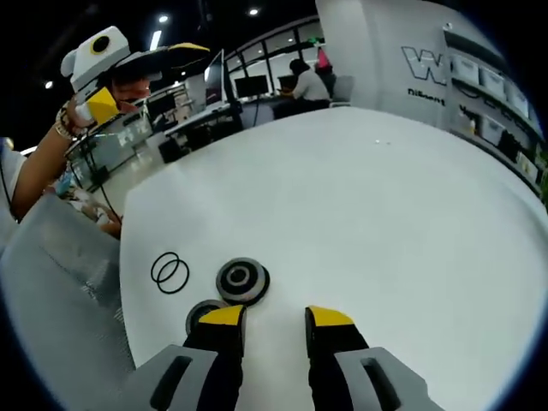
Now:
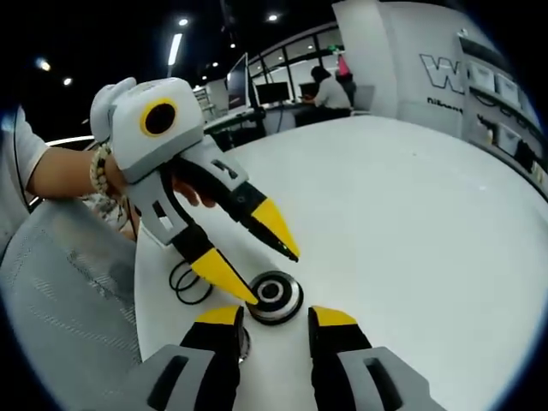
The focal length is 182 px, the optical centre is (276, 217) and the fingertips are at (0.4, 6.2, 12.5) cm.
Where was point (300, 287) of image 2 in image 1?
[267, 271]
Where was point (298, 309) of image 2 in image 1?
[264, 291]
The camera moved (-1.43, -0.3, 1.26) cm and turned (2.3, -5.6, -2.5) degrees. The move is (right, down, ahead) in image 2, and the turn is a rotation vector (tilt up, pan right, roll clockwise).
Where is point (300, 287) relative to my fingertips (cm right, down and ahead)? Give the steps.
Same point in image 1: (267, 271)
Lens distortion: too large to triangulate
Depth ≈ 13.1 cm
Right of the camera ≈ 1.9 cm
Down from the camera ≈ 5.3 cm
From the fingertips = (right, down, depth) − fingertips = (1.9, 5.3, 13.1) − (0.4, 6.2, 12.5) = (1.5, -0.9, 0.6) cm
Between the fingers? maybe
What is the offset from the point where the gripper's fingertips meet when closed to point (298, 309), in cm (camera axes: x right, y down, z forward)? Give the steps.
Same point in image 1: (264, 291)
Lens distortion: too large to triangulate
Depth ≈ 11.8 cm
Right of the camera ≈ 1.6 cm
Down from the camera ≈ 6.5 cm
From the fingertips = (right, down, depth) − fingertips = (1.6, 6.5, 11.8) − (0.4, 6.2, 12.5) = (1.2, 0.3, -0.7) cm
Between the fingers? yes
